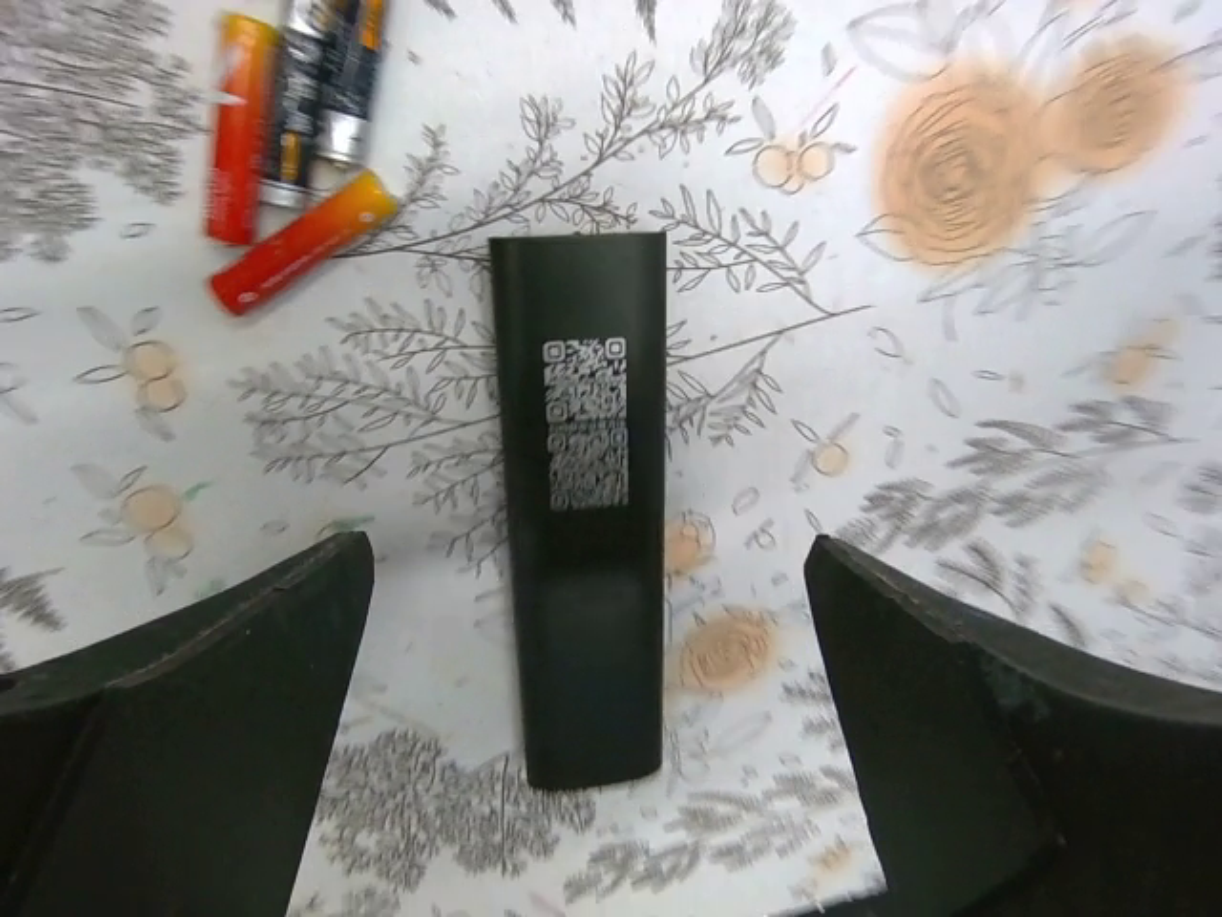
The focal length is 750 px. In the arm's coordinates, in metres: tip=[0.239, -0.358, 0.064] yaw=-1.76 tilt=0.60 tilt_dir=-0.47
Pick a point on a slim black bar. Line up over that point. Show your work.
Slim black bar: pixel (579, 300)
Spot straight below the gripper: (565, 501)
Offset right in the picture ≈ 0.003 m
Offset up in the picture ≈ 0.047 m
Picture right, in the arm's axes = (cos(yaw), sin(yaw)) = (cos(-1.76), sin(-1.76)) = (-0.188, -0.982)
Picture up, in the arm's axes = (-sin(yaw), cos(yaw)) = (0.982, -0.188)
Move = offset right × picture right + offset up × picture up = 0.003 × (-0.188, -0.982) + 0.047 × (0.982, -0.188) = (0.046, -0.012) m
Target = tip + move = (0.239, -0.358) + (0.046, -0.012) = (0.285, -0.370) m
Length of the move = √(0.046² + (-0.012)²) = 0.048 m
Lined up before the move (within 0.02 m)? 0.048 ≥ 0.02, so no
